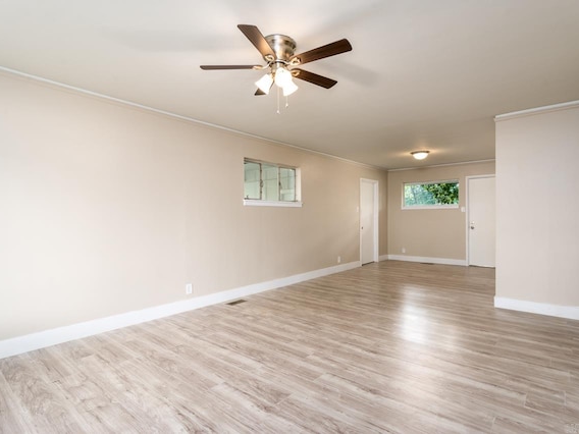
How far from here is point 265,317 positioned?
148 inches

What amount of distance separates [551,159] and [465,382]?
2940mm

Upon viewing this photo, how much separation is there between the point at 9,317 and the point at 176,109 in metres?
2.55

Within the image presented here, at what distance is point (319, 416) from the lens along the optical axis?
74.2 inches

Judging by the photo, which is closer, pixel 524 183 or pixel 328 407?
pixel 328 407

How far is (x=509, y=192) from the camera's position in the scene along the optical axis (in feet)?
13.0

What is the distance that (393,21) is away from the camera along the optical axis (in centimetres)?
207

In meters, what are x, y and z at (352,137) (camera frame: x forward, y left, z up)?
(5.01, -0.97, 1.24)

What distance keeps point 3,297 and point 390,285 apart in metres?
4.90

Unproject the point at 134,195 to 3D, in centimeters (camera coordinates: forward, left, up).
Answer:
(354, 171, 24)

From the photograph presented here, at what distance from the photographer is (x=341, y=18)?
2.04 meters

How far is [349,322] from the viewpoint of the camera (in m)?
3.54

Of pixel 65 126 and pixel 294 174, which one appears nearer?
pixel 65 126

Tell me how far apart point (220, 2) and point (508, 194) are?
3844mm

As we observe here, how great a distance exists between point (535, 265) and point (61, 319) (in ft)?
16.8

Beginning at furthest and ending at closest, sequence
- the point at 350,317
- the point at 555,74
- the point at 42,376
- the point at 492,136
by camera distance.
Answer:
the point at 492,136 → the point at 350,317 → the point at 555,74 → the point at 42,376

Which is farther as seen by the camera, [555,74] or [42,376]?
[555,74]

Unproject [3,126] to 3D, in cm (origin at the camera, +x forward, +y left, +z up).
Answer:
(272, 241, 76)

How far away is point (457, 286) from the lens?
5266 mm

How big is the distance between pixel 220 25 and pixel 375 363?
2700 mm

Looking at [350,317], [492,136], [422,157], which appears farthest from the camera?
[422,157]

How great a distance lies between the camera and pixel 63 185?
9.94 ft

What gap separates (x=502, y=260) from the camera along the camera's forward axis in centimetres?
400
